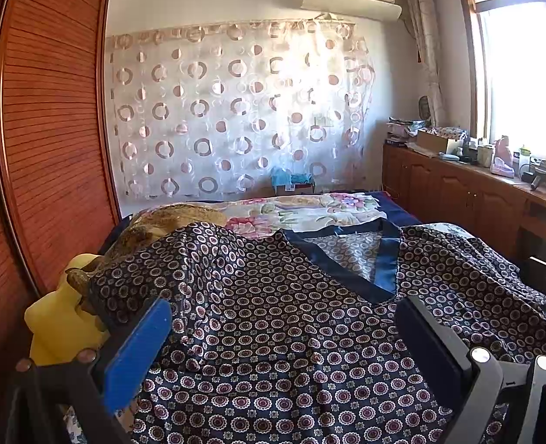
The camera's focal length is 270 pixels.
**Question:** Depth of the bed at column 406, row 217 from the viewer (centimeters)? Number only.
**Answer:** 124.2

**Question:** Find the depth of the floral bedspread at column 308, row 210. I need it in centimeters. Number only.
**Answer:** 136.8

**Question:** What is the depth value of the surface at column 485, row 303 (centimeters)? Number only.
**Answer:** 27.0

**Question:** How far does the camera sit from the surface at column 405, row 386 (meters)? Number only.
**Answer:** 0.195

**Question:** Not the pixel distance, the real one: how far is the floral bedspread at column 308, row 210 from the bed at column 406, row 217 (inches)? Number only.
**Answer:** 20.2

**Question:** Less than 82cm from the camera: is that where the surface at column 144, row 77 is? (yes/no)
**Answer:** No.

